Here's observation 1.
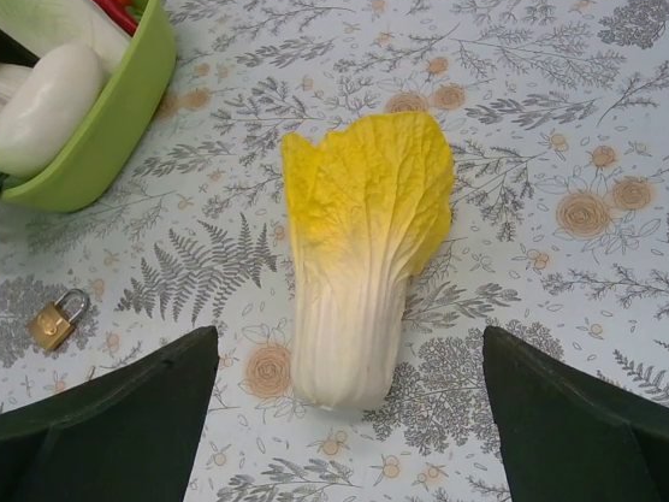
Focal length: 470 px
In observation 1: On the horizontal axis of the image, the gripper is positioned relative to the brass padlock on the right.
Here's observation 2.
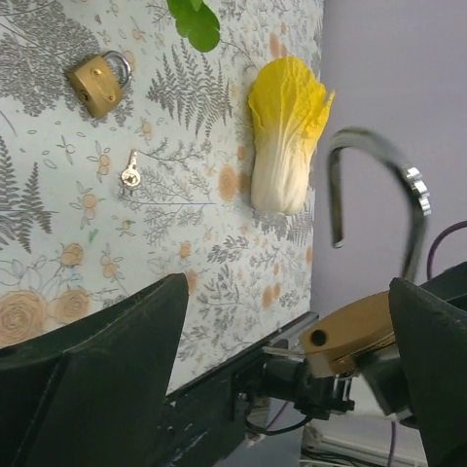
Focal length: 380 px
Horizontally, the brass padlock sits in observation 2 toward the left.
